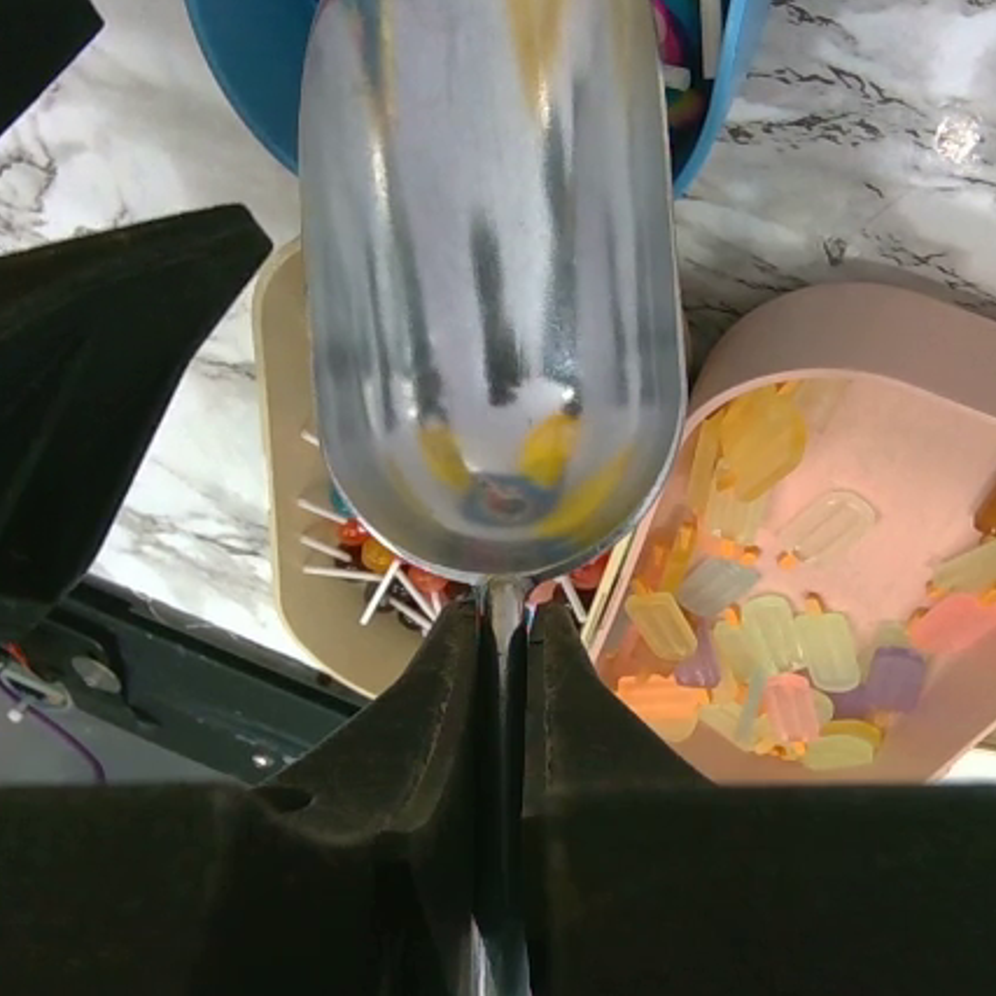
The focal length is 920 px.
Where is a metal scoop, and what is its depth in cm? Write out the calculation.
Location: (500, 330)
Edges: (352, 504), (662, 479)
Span in pixels = √((662 - 352)² + (504 - 479)²) = 311 px
Actual span ≈ 4.8 cm
Distance from the camera = focal length × actual span / span in pixels = 920 × 4.8 / 311 = 14.2 cm
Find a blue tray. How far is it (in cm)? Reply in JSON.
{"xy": [250, 8], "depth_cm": 17.5}
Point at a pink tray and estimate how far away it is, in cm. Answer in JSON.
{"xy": [955, 388], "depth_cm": 17.0}
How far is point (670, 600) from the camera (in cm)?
27.2
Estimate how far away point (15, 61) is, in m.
0.177
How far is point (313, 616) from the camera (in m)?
0.318
